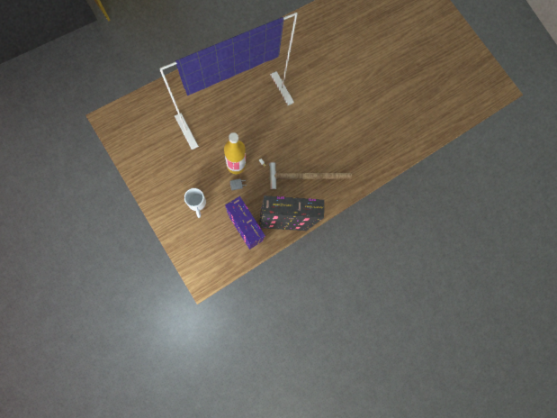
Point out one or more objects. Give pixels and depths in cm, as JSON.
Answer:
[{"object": "bottle", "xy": [235, 154], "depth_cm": 123.9}, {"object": "mug", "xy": [194, 200], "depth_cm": 140.3}, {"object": "box", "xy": [291, 213], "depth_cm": 109.8}]

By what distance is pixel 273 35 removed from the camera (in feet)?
3.682

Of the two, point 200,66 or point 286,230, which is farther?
point 286,230

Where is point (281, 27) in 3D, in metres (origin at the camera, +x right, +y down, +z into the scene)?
(0.009, -0.568, 1.104)

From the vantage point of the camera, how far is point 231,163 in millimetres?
1311

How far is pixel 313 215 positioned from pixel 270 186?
14.51 inches

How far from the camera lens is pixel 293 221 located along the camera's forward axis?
1195mm

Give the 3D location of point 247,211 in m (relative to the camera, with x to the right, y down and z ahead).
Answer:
(-0.104, 0.008, 1.201)

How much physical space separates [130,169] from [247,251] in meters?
0.568

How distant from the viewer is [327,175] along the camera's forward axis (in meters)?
1.449

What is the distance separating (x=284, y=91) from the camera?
151.6 centimetres

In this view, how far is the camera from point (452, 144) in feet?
7.561

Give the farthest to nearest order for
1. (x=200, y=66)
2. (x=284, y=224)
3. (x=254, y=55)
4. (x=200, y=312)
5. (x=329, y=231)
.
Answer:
(x=329, y=231)
(x=200, y=312)
(x=284, y=224)
(x=254, y=55)
(x=200, y=66)

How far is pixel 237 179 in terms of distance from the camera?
1420mm

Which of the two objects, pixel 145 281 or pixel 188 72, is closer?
pixel 188 72

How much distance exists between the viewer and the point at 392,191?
2207mm

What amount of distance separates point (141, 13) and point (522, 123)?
2.626 m

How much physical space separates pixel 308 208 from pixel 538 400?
202.9cm
